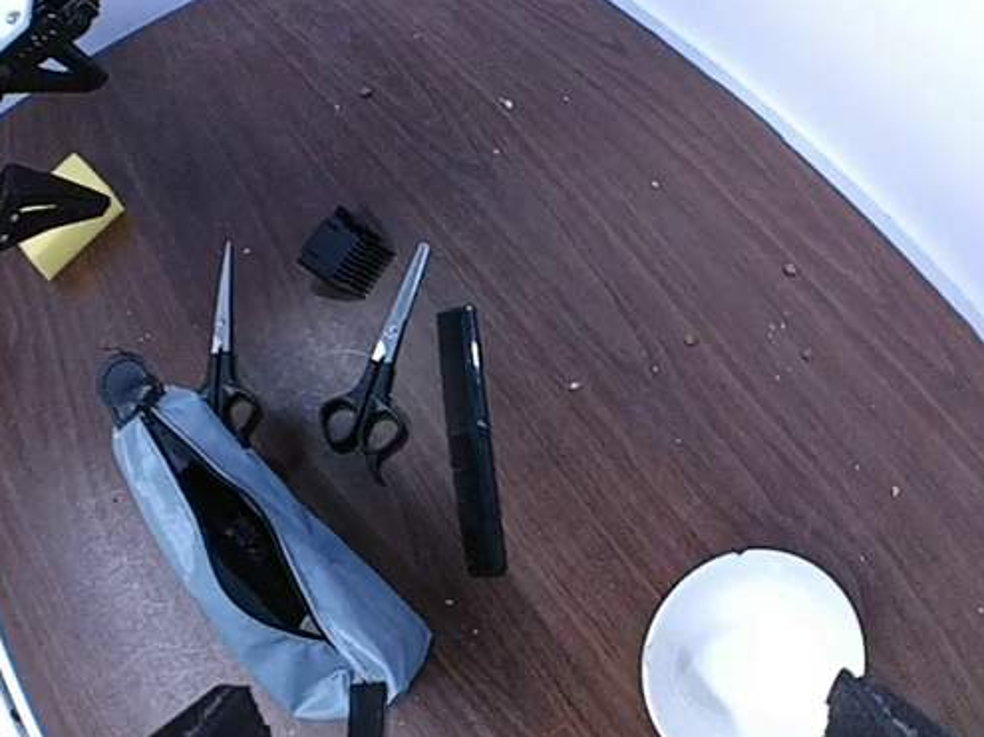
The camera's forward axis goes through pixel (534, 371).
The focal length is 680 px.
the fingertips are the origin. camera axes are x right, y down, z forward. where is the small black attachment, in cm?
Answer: (-12.8, -13.6, 35.0)
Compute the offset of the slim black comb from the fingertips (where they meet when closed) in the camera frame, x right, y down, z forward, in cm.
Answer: (-4.0, -1.5, 30.7)
